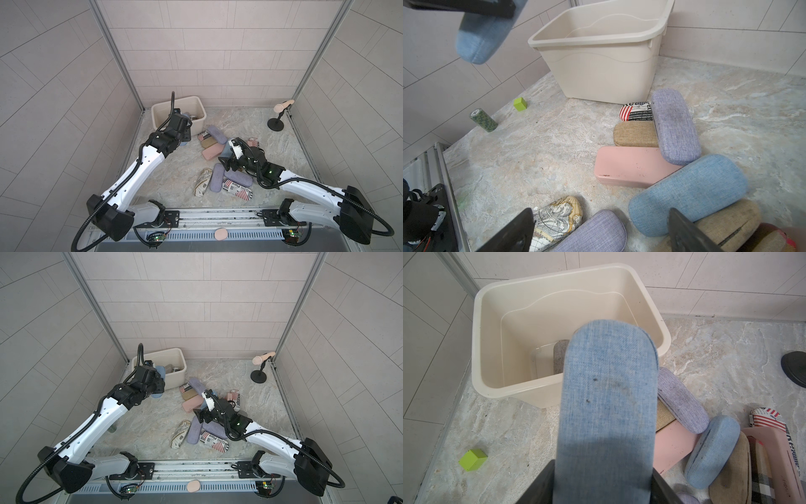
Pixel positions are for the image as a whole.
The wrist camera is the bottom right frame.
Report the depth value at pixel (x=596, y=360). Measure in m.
0.076 m

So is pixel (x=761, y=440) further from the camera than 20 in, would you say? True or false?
false

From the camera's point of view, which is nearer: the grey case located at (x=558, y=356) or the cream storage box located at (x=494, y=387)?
the cream storage box

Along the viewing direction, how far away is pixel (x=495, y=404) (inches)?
14.3 in

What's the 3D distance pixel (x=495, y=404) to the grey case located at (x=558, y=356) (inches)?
7.9 in

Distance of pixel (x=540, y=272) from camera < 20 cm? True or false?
false

